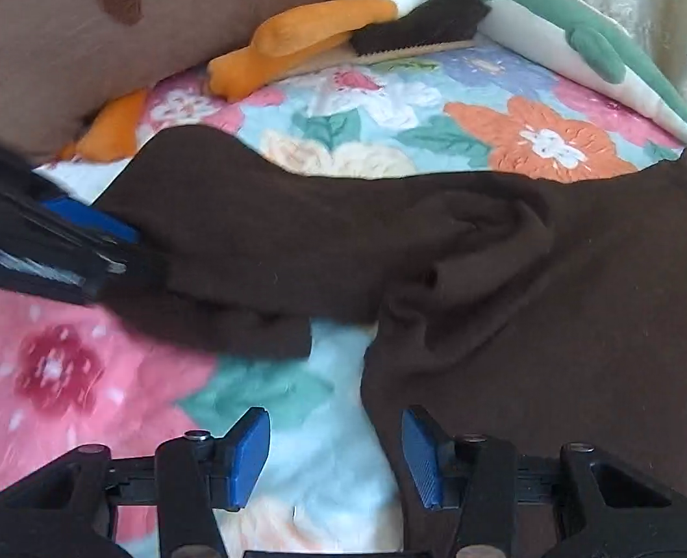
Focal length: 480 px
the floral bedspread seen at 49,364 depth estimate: 7.3 inches
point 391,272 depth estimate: 10.5 inches
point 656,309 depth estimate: 9.9 inches
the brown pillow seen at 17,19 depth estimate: 9.8 inches
